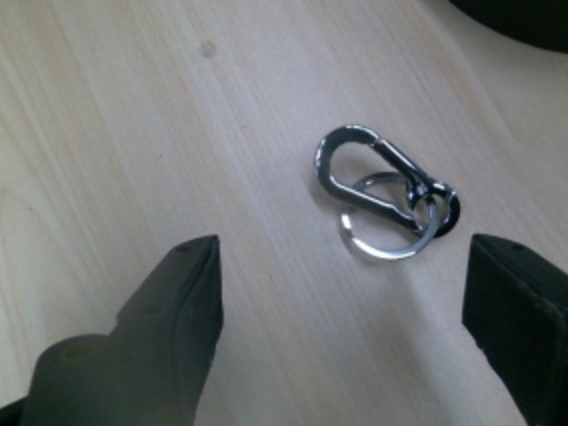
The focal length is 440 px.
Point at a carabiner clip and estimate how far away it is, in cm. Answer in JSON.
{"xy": [351, 135], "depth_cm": 13.9}
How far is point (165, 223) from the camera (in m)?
0.139
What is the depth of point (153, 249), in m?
0.137
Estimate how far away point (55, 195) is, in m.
0.140
